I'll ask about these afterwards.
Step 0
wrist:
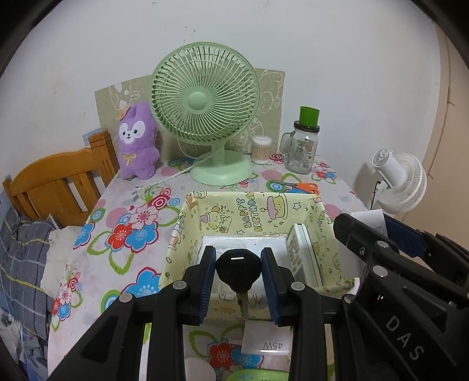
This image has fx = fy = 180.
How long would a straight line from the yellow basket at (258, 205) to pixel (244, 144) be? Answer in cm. 36.2 cm
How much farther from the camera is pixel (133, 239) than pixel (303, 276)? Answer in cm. 9.5 cm
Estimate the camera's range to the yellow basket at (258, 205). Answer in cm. 26.1 cm
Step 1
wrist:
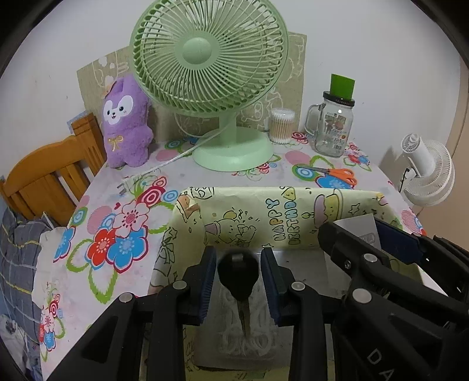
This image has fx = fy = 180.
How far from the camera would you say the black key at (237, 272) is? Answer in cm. 11.3 cm
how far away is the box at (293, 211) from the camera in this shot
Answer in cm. 15.3 cm
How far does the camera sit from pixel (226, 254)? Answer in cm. 12.1 cm
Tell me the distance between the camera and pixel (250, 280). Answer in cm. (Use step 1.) 11.4 cm
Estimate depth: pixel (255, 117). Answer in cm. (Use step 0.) 50.8 cm
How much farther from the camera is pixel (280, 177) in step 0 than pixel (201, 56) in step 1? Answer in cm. 31.7 cm
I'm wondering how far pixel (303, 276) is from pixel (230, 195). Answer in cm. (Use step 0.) 14.8 cm
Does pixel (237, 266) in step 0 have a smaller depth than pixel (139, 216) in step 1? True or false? true
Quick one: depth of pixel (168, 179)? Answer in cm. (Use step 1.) 31.6 cm
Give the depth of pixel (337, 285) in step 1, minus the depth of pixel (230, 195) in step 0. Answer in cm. -15.6 cm
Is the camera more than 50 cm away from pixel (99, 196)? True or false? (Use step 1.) false
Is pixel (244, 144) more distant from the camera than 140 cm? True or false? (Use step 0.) false
